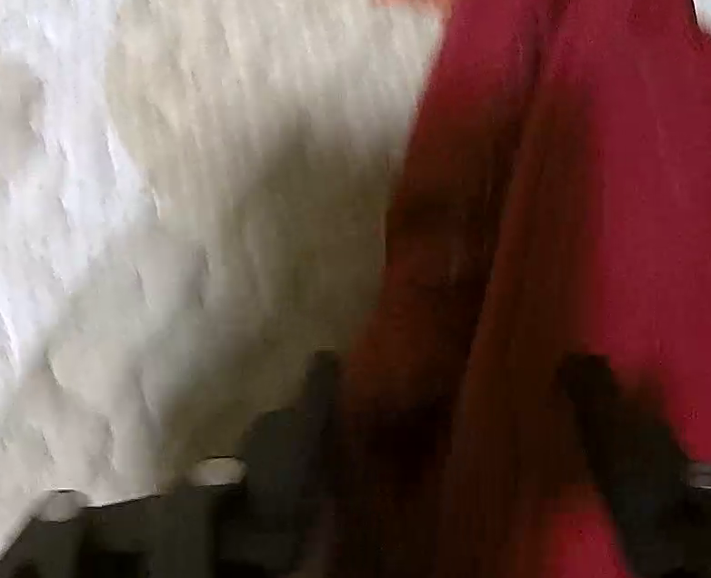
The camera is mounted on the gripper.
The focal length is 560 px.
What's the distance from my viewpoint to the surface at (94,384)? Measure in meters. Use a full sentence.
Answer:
The surface at (94,384) has a depth from the camera of 0.133 m.
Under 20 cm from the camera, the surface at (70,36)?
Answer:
Yes.
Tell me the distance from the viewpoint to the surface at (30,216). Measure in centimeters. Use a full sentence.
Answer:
Relative to the camera, the surface at (30,216) sits at a depth of 13.1 cm.
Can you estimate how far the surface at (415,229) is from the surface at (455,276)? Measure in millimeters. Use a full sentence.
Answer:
A string stretched from the surface at (455,276) to the surface at (415,229) would measure 18 mm.
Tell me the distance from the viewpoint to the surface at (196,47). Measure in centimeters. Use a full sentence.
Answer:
The surface at (196,47) has a depth from the camera of 15.1 cm.
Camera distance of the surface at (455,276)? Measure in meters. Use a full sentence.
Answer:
The surface at (455,276) has a depth from the camera of 0.162 m.
